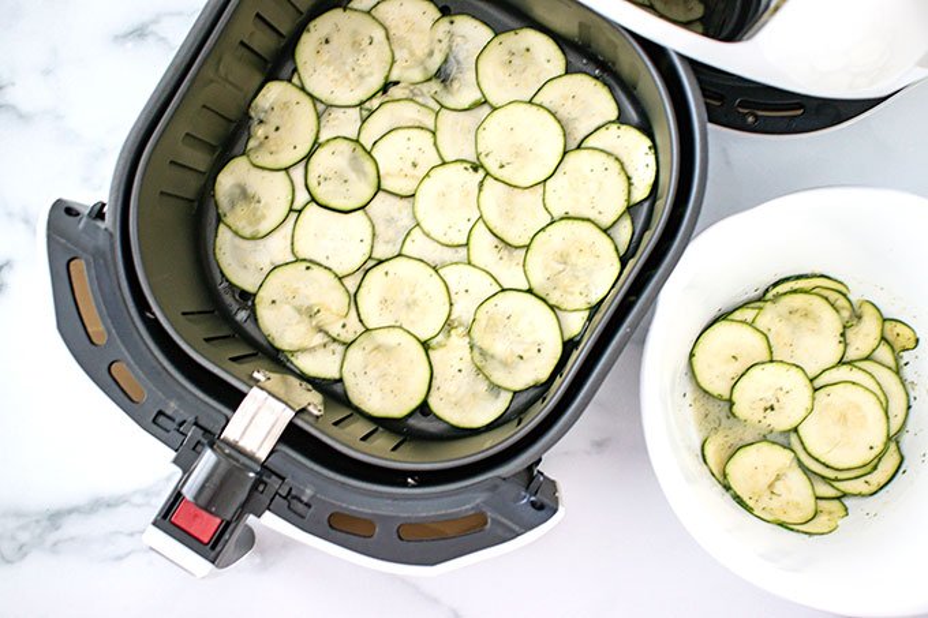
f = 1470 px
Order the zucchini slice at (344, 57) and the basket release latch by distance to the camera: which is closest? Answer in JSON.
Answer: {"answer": "basket release latch"}
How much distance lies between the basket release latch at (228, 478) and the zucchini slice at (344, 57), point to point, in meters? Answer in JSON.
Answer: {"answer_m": 0.224}
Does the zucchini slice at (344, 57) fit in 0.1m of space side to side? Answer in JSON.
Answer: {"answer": true}
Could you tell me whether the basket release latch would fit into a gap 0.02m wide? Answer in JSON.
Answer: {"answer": false}
